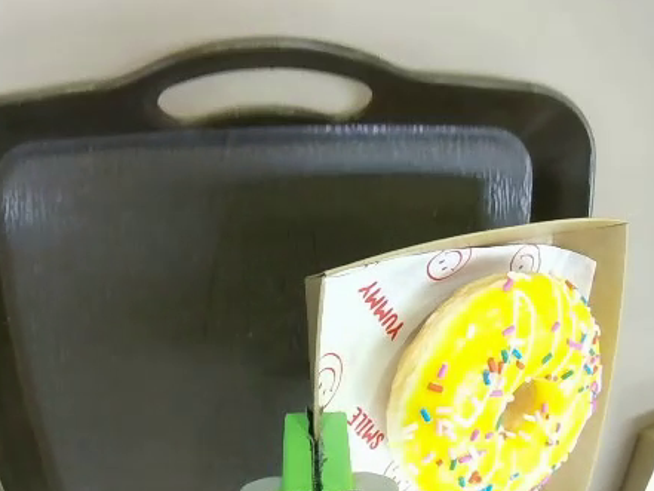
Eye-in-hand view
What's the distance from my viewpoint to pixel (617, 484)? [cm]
About 31.0 centimetres
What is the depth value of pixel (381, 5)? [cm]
About 22.0 centimetres
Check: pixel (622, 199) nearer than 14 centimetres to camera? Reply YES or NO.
NO
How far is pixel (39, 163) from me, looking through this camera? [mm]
About 209 millimetres
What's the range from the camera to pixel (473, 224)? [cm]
About 24.5 centimetres
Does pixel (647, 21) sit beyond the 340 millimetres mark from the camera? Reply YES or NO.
NO
